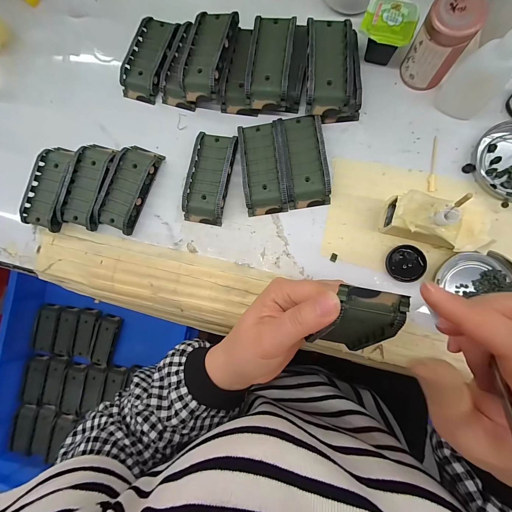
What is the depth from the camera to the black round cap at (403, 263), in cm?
26.2
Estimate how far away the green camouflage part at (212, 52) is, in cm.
29.5
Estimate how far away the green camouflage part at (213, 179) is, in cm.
29.0
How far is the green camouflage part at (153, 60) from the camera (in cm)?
31.5
